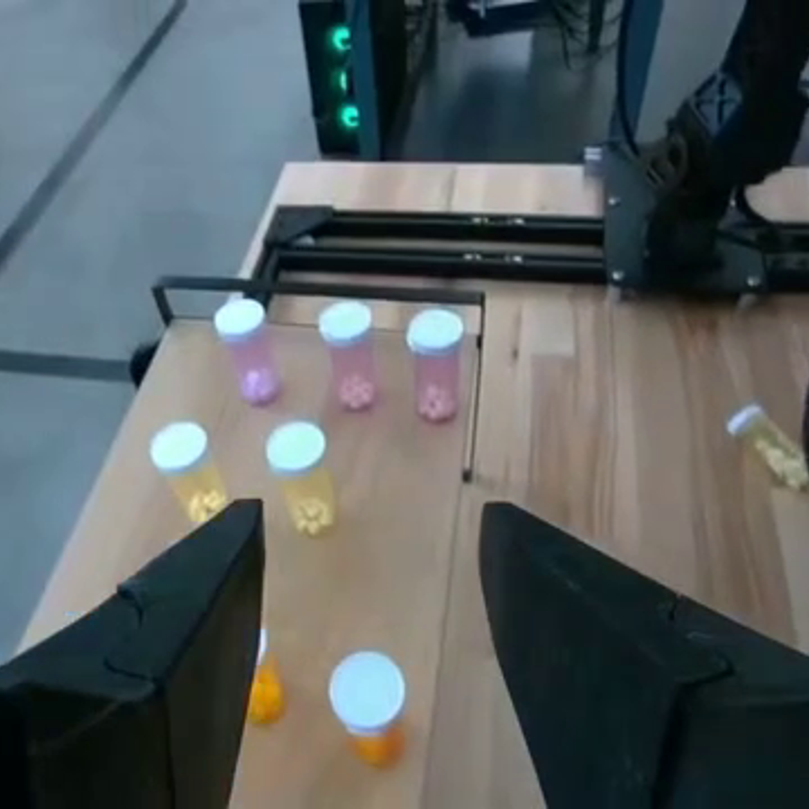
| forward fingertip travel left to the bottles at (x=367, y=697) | 10.5 cm |
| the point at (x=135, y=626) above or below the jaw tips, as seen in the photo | below |
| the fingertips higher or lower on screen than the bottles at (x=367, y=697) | higher |
